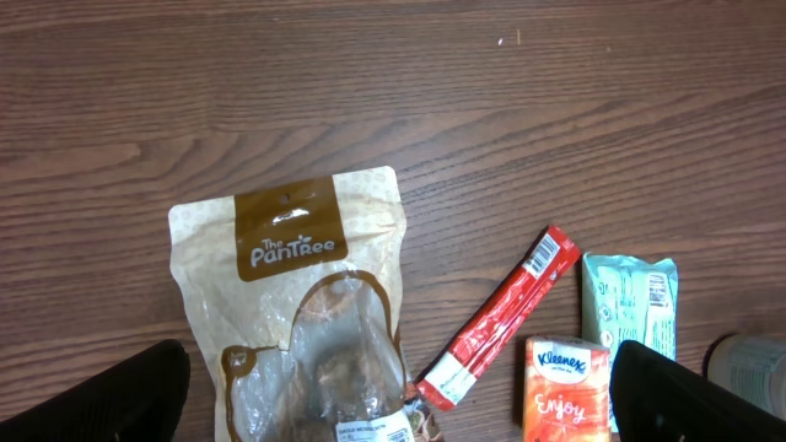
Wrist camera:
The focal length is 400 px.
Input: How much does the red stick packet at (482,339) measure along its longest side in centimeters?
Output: about 15.8 cm
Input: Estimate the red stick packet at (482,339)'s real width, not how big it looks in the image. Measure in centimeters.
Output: about 3.0 cm
